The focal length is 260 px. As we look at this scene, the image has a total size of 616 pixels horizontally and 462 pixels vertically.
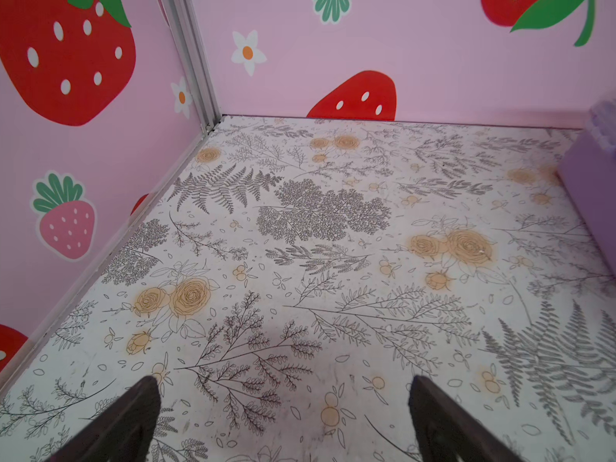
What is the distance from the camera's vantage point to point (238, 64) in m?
0.465

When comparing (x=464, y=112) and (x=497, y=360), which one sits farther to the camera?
(x=464, y=112)

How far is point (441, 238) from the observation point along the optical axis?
0.280m

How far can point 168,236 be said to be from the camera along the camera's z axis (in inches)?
11.55

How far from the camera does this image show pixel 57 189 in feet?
0.880

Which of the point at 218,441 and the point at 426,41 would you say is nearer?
the point at 218,441

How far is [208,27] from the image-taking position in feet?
1.420

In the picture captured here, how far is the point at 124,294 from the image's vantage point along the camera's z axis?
24.3cm

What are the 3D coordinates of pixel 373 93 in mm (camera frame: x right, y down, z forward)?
(108, -216, 460)

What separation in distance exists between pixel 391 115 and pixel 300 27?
0.201 m

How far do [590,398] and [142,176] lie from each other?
52.4 centimetres

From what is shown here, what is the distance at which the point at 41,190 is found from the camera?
252 millimetres

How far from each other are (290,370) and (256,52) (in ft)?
1.527

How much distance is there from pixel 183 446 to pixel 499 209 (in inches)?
14.42

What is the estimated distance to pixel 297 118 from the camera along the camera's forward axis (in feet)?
1.667

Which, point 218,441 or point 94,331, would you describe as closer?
point 218,441

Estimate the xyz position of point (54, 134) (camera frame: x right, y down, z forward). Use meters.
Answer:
(-0.276, -0.098, 0.261)
